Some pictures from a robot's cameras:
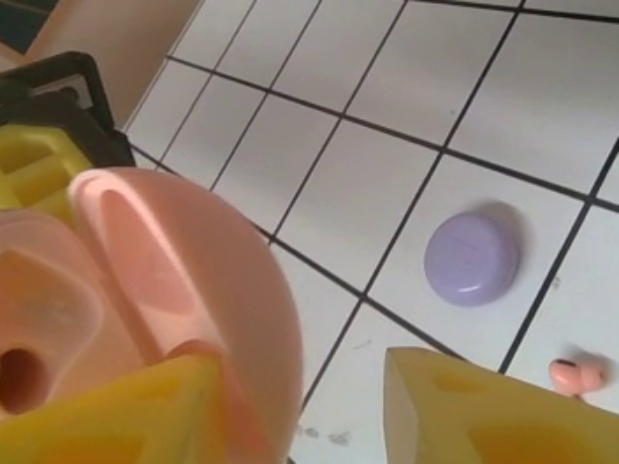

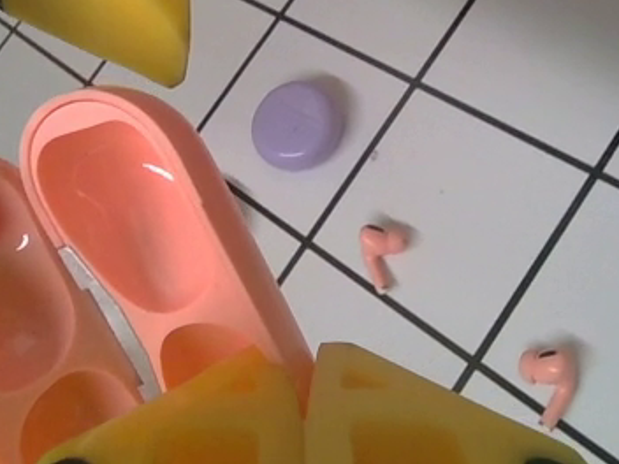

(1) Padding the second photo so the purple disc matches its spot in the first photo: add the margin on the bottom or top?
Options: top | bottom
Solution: top
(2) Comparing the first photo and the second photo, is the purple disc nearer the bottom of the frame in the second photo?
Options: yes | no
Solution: no
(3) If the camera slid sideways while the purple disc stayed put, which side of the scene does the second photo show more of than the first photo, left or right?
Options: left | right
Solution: right
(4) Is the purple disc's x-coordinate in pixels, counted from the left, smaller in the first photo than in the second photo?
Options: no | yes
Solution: no
